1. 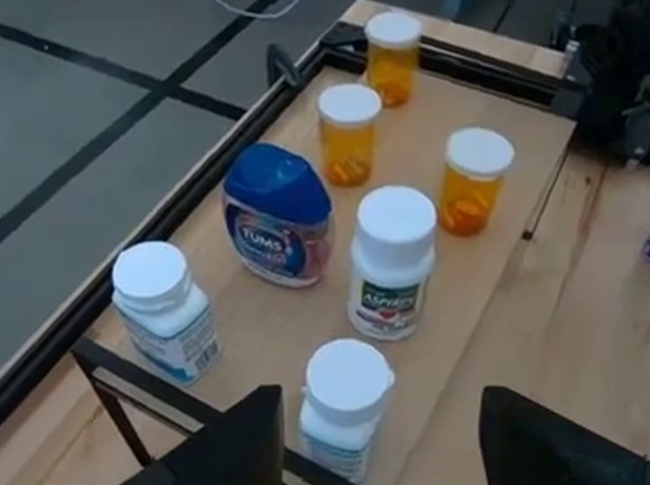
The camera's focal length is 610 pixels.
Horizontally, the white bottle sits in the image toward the left.
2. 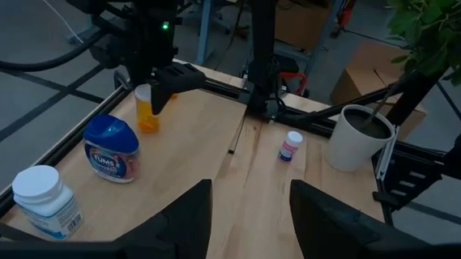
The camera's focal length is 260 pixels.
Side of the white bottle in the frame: left.
